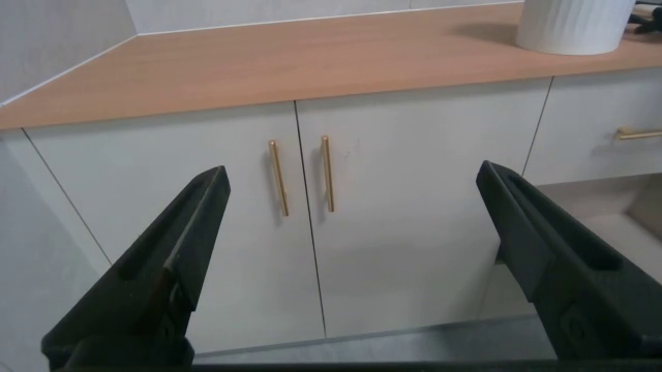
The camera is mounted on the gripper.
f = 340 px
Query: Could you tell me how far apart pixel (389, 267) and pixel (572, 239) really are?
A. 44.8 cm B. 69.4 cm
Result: B
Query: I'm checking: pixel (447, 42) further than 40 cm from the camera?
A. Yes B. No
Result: A
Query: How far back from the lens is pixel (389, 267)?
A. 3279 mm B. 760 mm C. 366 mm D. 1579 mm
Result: B
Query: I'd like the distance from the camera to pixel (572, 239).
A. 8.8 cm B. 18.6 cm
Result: A
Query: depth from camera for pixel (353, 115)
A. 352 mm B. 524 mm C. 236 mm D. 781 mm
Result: B
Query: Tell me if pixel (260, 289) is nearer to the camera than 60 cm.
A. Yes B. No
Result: B
